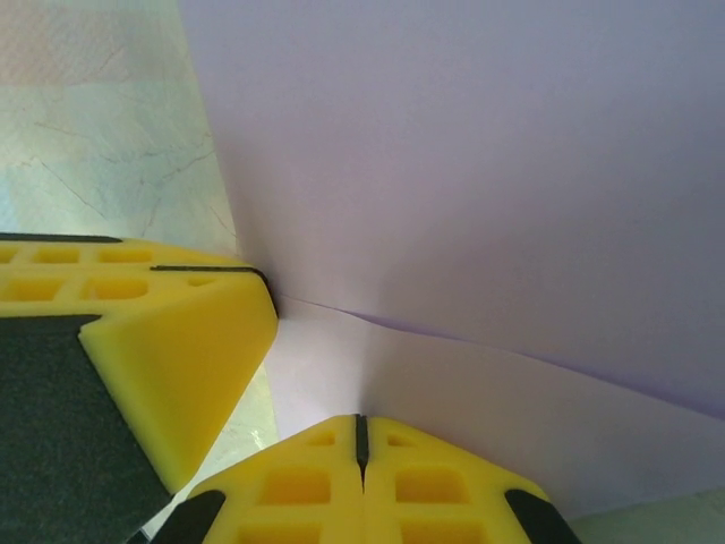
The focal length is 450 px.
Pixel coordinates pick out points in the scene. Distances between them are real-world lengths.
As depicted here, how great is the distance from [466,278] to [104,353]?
53 millimetres

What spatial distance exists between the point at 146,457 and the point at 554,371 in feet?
0.210

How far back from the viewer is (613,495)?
0.203ft

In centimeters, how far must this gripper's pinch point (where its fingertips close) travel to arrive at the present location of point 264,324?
3.2

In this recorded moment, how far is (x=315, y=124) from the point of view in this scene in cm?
7.6

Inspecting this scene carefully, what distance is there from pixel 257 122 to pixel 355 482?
6.6 centimetres

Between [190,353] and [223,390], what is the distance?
0.45 inches

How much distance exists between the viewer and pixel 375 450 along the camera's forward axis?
2.94 inches

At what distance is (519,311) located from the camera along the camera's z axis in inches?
2.46

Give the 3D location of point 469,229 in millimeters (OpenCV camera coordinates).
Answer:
(16, -6, 63)

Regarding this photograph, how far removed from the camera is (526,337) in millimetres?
63

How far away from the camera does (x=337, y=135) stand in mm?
74

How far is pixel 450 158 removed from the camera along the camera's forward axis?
0.202ft

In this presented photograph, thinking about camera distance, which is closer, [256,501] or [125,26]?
[256,501]

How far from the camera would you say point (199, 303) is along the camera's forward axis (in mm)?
78

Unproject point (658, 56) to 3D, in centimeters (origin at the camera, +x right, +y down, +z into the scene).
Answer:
(3.0, -2.1, 4.4)

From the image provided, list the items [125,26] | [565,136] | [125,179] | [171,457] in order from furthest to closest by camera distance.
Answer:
1. [125,179]
2. [125,26]
3. [171,457]
4. [565,136]

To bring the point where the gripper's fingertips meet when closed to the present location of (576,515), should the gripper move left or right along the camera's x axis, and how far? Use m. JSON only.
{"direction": "right", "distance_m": 0.032}

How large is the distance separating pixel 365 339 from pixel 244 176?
4.2cm

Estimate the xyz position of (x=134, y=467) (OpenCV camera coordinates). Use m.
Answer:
(-0.036, 0.031, 0.071)

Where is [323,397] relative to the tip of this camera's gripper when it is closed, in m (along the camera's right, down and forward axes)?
(-0.009, -0.007, 0.008)

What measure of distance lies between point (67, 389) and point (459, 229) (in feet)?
0.198

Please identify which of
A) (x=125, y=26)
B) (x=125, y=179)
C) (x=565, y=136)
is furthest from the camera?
(x=125, y=179)

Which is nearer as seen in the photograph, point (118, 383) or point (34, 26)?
point (118, 383)

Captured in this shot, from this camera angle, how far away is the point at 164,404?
2.77 inches

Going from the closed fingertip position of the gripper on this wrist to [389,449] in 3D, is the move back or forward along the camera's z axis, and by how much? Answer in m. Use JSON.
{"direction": "back", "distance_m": 0.018}

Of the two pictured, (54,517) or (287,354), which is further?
(287,354)
